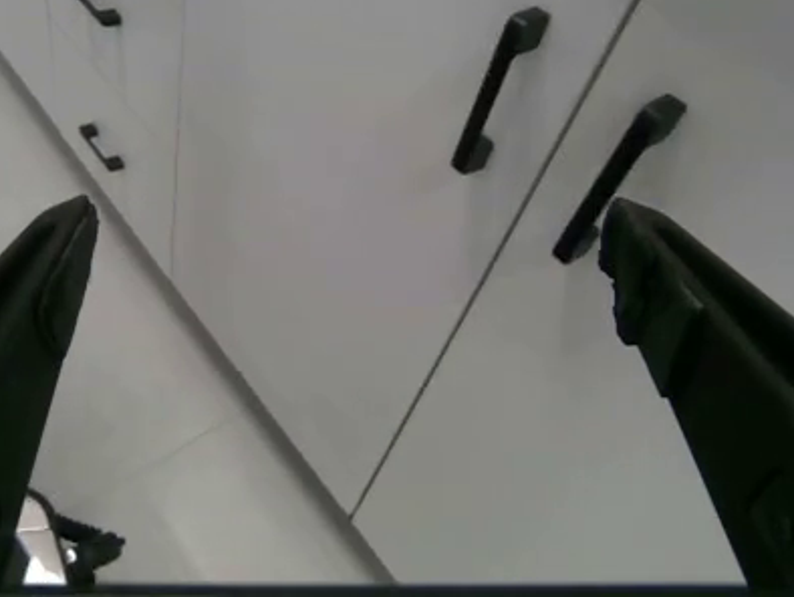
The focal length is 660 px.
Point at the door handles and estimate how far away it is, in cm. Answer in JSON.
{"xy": [496, 85], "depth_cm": 33.9}
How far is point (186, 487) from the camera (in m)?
0.805
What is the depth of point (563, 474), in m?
0.426
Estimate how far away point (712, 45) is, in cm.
27.1
